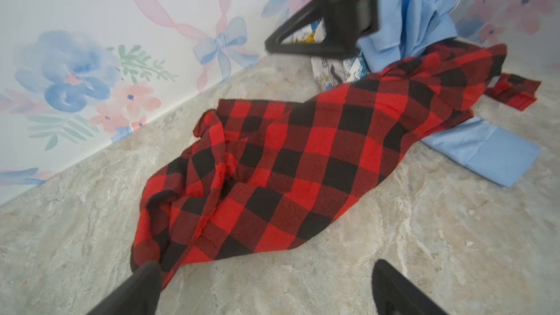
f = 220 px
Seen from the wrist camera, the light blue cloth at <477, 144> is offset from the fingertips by 32.0 cm right.
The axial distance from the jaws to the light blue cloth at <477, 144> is 22.8 cm.
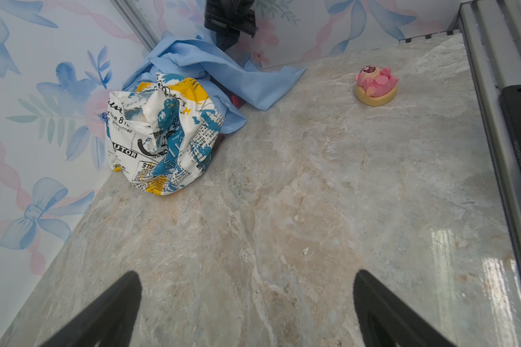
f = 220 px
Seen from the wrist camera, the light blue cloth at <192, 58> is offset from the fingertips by 10.4 cm left.
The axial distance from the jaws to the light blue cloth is 40.0 cm.
